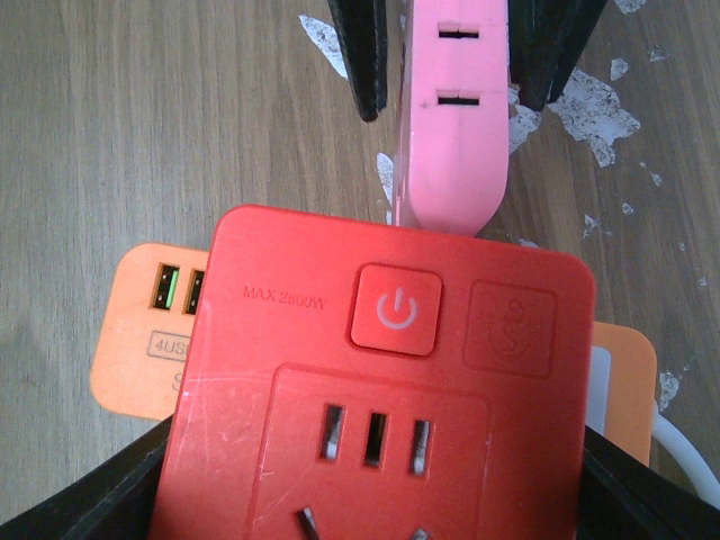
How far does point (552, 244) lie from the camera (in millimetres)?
163

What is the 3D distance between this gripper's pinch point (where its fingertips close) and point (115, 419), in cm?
9.9

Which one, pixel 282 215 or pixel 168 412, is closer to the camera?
pixel 282 215

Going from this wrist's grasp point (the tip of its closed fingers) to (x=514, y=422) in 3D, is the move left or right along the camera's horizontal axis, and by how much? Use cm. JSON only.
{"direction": "right", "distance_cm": 2.1}

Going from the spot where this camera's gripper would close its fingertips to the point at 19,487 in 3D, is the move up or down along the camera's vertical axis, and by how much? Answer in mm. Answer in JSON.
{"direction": "down", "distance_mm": 38}

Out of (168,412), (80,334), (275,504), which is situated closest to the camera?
(275,504)

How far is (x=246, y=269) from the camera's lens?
6.5 centimetres

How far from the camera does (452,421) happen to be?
0.060 meters

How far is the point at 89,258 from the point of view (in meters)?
0.154

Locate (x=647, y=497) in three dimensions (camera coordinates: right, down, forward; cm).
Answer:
(3.6, 2.8, 5.4)

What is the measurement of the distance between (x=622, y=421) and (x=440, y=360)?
90mm

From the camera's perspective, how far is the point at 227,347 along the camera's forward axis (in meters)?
0.063

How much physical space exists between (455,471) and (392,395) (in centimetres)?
1.4

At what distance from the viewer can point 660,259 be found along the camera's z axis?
0.541 feet

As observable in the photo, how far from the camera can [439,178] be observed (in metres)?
0.073

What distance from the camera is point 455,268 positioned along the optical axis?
0.065 metres

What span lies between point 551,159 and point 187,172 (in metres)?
0.137

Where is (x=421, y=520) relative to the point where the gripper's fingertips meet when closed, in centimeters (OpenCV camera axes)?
(0.7, 0.0, -3.8)

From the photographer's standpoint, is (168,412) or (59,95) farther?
(59,95)

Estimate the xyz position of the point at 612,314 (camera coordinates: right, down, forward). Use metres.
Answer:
(0.092, 0.016, 0.161)

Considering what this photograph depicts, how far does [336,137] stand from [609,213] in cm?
10.7

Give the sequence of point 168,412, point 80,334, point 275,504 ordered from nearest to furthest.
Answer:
1. point 275,504
2. point 168,412
3. point 80,334

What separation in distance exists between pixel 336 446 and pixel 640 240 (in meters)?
0.155

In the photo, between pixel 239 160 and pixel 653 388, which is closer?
pixel 653 388

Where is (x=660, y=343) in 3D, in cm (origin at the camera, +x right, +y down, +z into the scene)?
(11.0, 2.6, 16.0)

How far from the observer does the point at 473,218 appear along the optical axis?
7.5 cm

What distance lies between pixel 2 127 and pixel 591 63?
0.743 ft
